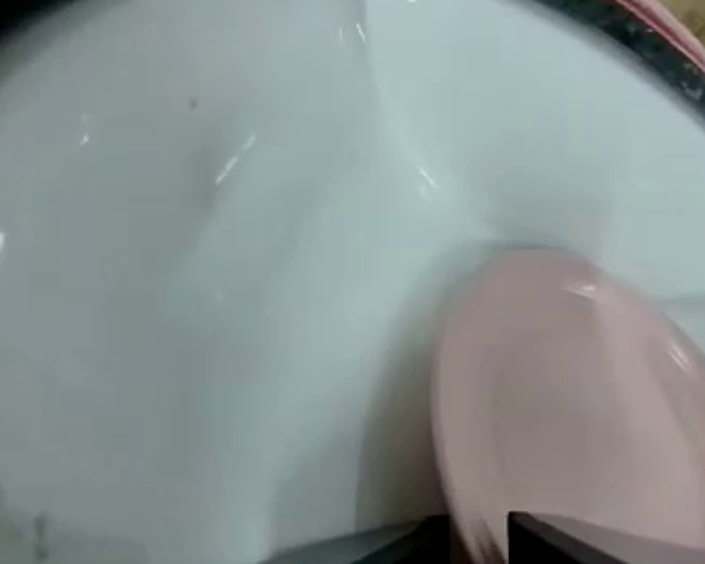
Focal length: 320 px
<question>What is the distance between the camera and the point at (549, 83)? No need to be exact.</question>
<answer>The camera sees the point at (549, 83) at a depth of 5 inches.</answer>
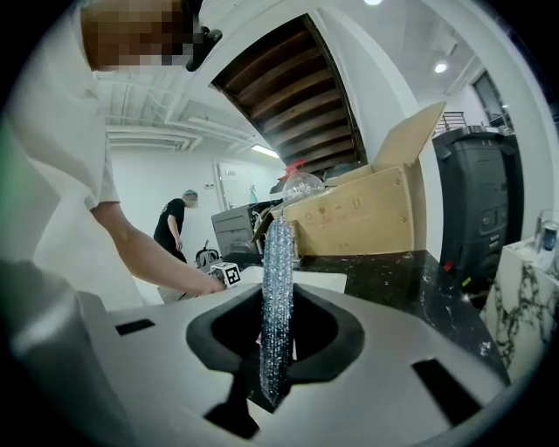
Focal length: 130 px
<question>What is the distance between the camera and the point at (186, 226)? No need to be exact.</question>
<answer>The camera sees the point at (186, 226) at a depth of 78 inches.</answer>
